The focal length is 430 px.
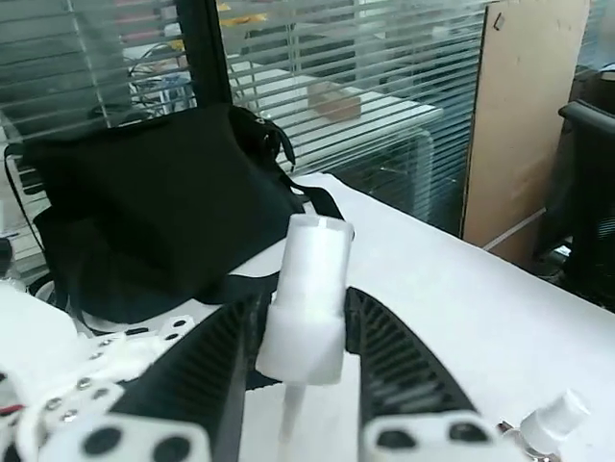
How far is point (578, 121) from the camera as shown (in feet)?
1.765

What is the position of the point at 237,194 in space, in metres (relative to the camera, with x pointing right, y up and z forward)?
(-0.109, 0.050, 0.593)

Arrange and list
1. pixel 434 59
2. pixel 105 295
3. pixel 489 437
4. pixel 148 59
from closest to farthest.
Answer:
1. pixel 489 437
2. pixel 105 295
3. pixel 148 59
4. pixel 434 59

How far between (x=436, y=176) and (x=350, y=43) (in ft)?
1.656

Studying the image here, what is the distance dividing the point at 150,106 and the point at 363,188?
1.863ft

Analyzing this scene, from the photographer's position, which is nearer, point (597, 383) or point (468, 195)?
point (597, 383)

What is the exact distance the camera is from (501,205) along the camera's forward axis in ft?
4.261

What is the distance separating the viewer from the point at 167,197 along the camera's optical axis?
0.538m

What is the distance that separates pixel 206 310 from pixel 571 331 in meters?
0.435

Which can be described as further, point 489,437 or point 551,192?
point 551,192

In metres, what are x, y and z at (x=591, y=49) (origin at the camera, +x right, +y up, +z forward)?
(0.838, 0.555, 1.322)

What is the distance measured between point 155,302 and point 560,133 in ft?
4.260

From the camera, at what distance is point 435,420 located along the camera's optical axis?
85mm

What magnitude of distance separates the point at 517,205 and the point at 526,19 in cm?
54.4

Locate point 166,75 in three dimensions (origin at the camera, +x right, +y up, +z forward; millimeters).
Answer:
(-250, 258, 722)

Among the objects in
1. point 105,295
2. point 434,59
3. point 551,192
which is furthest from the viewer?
point 551,192

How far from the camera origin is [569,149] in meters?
1.418

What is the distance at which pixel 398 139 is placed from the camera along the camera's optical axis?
109.7 cm

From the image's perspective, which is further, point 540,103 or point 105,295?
point 540,103

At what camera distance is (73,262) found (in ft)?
1.707

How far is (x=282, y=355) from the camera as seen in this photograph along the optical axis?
0.122 metres

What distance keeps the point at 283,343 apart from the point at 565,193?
166.9 centimetres

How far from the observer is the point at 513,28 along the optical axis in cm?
102.7
